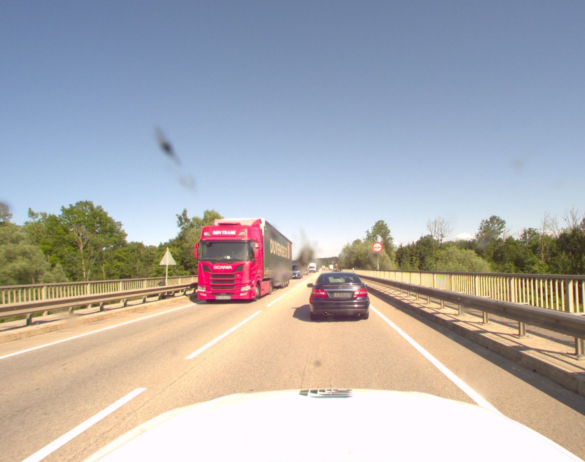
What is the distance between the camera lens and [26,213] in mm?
73446

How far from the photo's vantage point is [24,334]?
26.2 ft

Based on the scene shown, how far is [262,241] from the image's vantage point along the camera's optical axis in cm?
1698

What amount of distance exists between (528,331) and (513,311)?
1006mm

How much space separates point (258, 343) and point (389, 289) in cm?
1276

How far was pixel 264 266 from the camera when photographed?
1719 centimetres

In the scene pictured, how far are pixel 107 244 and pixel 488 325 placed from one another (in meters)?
56.5

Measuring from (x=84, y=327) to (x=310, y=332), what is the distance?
256 inches

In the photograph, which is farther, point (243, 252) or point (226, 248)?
point (226, 248)

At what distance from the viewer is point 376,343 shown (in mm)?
6027

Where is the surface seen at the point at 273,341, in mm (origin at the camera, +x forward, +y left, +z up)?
(6752, 378, -2324)

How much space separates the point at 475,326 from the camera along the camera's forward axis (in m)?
6.39

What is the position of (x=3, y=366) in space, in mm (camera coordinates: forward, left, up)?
(5583, 4724, -2223)

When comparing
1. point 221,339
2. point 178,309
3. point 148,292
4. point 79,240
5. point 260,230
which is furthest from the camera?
point 79,240

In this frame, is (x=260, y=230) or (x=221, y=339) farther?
(x=260, y=230)

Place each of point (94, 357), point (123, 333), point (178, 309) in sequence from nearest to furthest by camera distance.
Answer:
1. point (94, 357)
2. point (123, 333)
3. point (178, 309)

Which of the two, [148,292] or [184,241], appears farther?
[184,241]

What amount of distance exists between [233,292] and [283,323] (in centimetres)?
617

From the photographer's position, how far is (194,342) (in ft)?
22.0

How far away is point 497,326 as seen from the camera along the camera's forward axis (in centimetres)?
628

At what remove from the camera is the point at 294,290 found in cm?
2195

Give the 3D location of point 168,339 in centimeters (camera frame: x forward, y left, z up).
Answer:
(726, 273, -239)

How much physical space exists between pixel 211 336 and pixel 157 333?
154 cm
